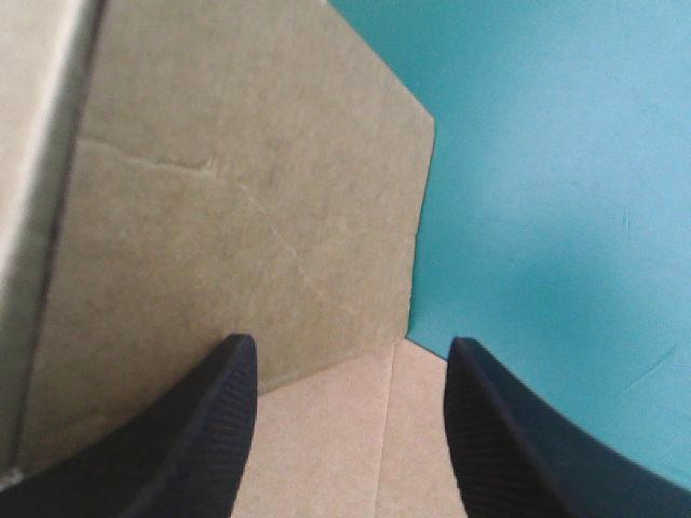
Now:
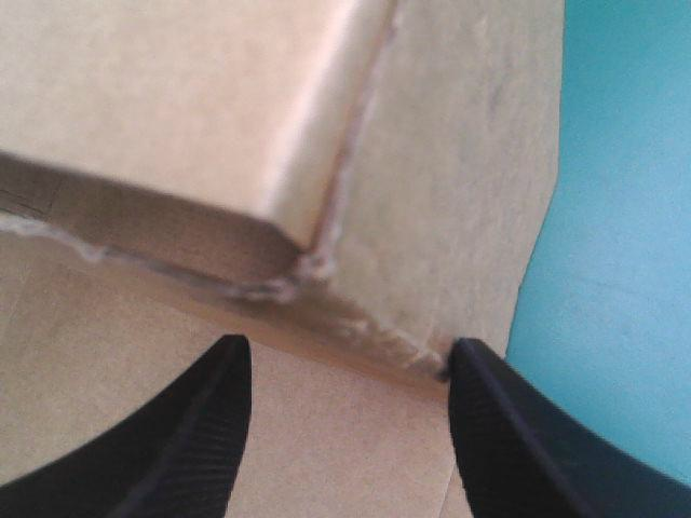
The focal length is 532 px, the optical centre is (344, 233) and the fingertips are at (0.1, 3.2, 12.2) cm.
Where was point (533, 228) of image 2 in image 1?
[414, 185]
